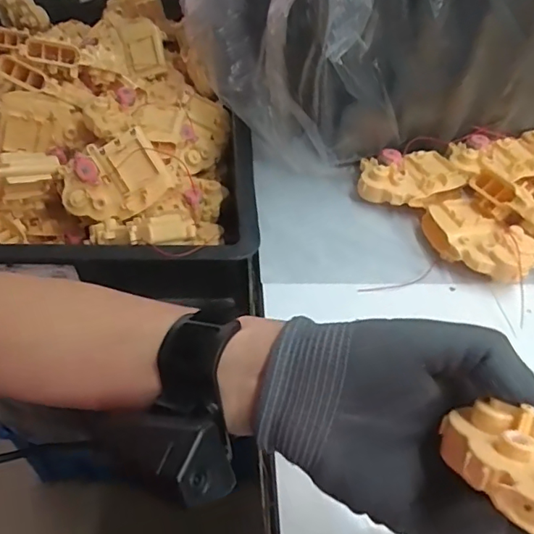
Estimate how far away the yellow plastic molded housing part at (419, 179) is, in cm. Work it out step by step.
Edge pixels: (358, 179), (468, 179)
Actual size: about 10.7 cm
Apparent size = 468 - 358 = 110 px
Focal length: about 520 px
Distance from the camera = focal length * actual size / apparent size = 520 * 10.7 / 110 = 50.6 cm
